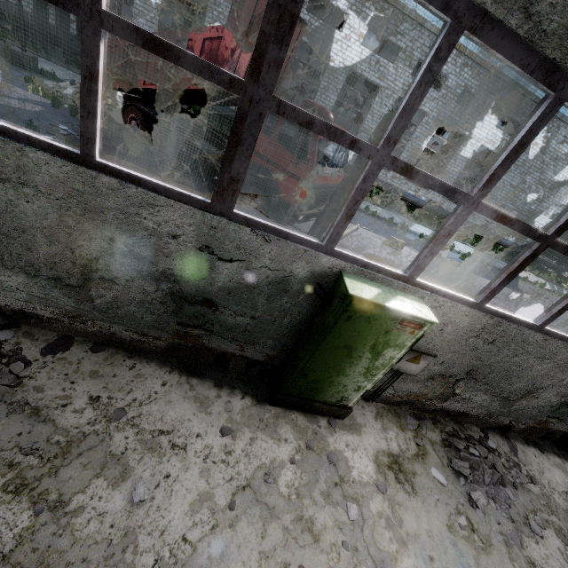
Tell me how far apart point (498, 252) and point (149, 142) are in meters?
27.5

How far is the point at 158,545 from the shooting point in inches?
113

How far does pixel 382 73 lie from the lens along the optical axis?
21.7 m

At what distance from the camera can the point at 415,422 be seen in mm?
5633

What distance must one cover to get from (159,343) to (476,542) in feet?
18.5

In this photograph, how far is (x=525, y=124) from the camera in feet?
9.45

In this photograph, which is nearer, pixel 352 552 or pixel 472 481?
pixel 352 552

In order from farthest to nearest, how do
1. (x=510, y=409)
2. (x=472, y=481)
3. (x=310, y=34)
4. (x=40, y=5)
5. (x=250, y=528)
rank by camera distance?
(x=310, y=34), (x=40, y=5), (x=510, y=409), (x=472, y=481), (x=250, y=528)

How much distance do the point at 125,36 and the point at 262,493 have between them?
4.95m

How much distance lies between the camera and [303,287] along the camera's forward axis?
3.85 meters

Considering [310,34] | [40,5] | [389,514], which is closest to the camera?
[389,514]

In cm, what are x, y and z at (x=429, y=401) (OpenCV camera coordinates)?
(291, 235, 569)

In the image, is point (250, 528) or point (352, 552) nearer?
point (250, 528)

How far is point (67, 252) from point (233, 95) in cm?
809

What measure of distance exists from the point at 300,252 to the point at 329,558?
367 centimetres

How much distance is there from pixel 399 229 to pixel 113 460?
1849 centimetres

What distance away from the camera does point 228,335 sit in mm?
4320

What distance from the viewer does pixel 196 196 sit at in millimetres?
3115

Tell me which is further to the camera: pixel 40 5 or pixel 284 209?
pixel 40 5

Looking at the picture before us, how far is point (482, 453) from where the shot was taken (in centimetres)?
536

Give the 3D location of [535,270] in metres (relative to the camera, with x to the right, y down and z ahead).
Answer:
(23.16, -1.27, 26.14)

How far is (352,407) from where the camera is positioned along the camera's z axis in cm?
486

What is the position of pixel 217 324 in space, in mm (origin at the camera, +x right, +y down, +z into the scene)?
(-972, 594, 4176)
